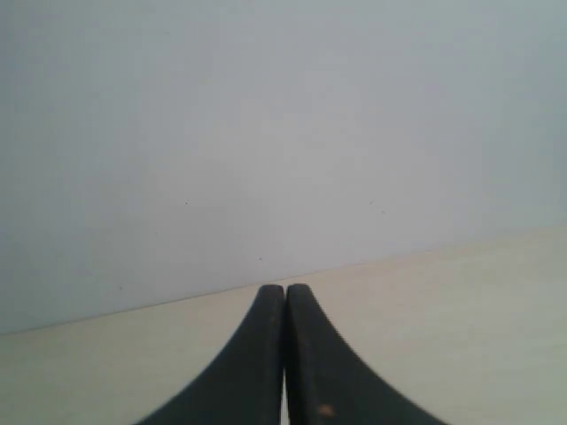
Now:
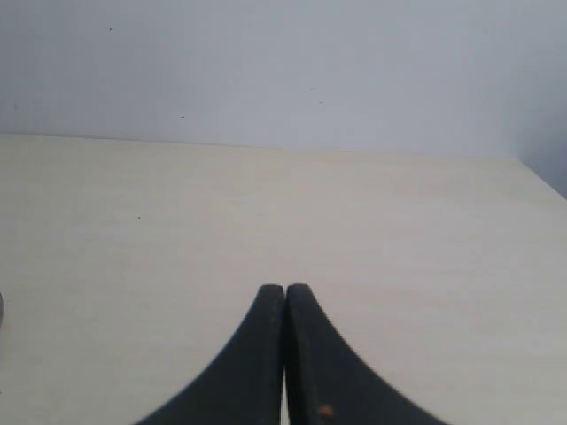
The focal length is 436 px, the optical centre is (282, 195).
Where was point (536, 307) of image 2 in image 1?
out of view
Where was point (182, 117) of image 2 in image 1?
[262, 259]
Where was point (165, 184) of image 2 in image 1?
hidden
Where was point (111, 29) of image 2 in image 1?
[188, 204]
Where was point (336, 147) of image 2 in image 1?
[413, 250]
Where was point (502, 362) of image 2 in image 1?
out of view
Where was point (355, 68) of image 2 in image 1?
[407, 174]
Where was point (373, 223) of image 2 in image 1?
[474, 325]
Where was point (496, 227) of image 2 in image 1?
out of view
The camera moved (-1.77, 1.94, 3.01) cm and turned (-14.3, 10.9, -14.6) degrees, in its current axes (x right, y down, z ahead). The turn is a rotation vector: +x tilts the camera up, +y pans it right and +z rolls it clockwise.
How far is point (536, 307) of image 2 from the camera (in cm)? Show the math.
In image 1: out of view, so can't triangulate
Depth by eye ≈ 40.5 cm
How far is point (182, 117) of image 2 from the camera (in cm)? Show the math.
In image 1: (262, 259)
Lens distortion: small
With the camera's turn undone = (262, 259) rotated by (14.3, -10.9, 14.6) degrees = (176, 133)
Shift in y = 133 - 117 = 16 px
Pixels from centre = 133 - 195 = -62 px
Depth = (focal length × move down - pixels from centre × move ahead) / shift = (436 × 1.94 - (-62) × 3.01) / 16 = (845.84 - (-186.62)) / 16 = 1032.46 / 16 = 64.5 cm
